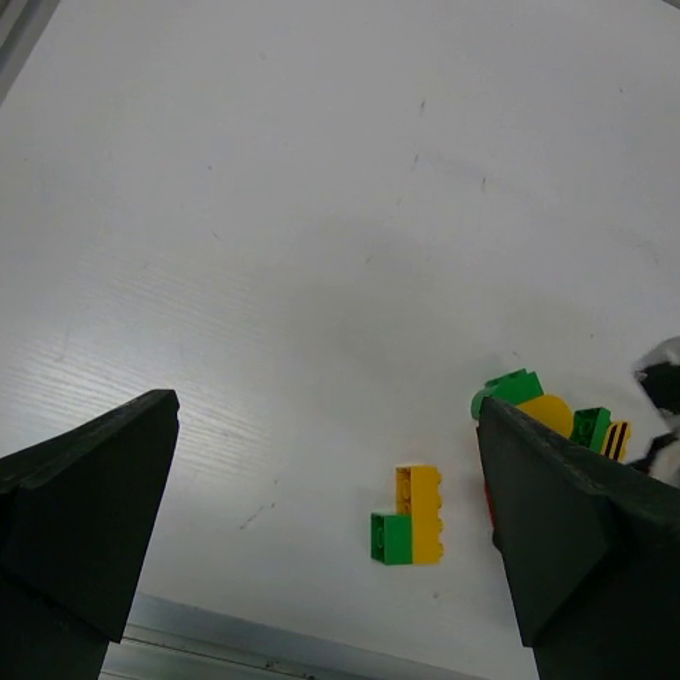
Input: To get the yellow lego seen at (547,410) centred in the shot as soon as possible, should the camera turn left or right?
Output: Right
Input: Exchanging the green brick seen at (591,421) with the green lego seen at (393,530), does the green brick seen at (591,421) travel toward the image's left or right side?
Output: Left
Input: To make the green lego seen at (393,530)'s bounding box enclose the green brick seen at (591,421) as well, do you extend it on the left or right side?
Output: Right
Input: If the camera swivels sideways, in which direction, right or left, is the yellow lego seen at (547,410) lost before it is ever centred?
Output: Left
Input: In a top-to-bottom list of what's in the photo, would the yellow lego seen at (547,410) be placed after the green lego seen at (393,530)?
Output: No
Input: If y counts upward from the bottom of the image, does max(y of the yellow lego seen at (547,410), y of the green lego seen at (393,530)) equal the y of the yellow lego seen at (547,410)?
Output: Yes
